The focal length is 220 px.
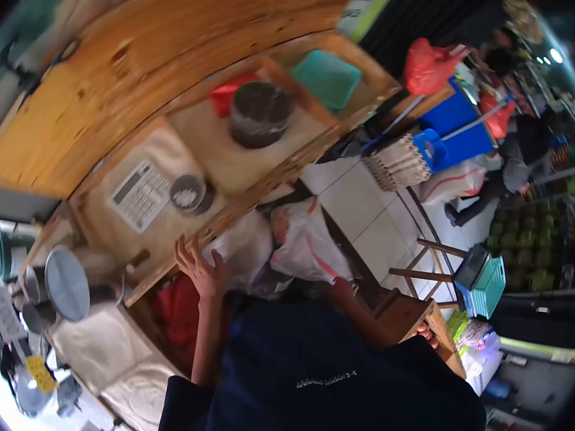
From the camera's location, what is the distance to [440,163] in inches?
46.74

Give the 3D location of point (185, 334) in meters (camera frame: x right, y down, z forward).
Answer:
(-0.339, 0.401, 0.610)

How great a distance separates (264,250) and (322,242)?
426 millimetres

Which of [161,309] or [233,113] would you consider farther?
[161,309]

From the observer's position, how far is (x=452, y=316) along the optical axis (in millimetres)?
1410

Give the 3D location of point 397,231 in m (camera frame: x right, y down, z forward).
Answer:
(0.856, 0.116, 1.565)

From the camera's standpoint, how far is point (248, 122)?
556 millimetres

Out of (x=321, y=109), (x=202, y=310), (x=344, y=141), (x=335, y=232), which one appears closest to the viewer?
(x=202, y=310)

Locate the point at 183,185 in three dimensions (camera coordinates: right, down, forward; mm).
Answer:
(-276, -82, 542)

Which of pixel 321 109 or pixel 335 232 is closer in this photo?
pixel 321 109

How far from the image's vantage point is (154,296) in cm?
65.4

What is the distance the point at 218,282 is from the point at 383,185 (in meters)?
1.465

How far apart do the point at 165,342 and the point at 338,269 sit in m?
0.666

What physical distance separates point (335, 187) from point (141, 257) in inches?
69.23

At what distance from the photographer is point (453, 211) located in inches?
63.20

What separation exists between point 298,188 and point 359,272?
0.720 meters

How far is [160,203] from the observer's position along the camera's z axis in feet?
1.927

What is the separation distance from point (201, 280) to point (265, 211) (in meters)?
0.922

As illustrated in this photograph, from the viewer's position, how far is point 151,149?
562 mm

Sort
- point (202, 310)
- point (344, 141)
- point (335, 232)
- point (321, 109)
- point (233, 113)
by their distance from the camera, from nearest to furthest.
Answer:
point (202, 310) < point (233, 113) < point (321, 109) < point (344, 141) < point (335, 232)

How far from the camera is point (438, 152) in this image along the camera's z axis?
1163mm

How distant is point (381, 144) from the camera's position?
1398 mm
